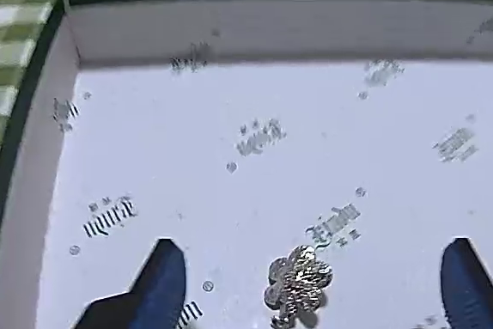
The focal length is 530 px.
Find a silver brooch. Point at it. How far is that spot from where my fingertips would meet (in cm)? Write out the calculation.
Where the fingertips would meet: at (313, 257), depth: about 13.1 cm
Silver brooch: at (297, 279), depth: about 15.3 cm
Forward = object depth - fingertip depth = 15.3 - 13.1 = 2.2 cm
Right of the fingertips: about -0.5 cm
Down from the fingertips: about 1.3 cm
Distance = sqrt(forward^2 + right^2 + down^2) = sqrt(2.2^2 + (-0.5)^2 + 1.3^2) = 2.6 cm
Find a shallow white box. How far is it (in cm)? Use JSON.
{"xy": [364, 128], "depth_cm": 19.4}
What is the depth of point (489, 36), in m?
0.220
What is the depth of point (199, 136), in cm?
18.4
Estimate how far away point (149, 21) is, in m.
0.192
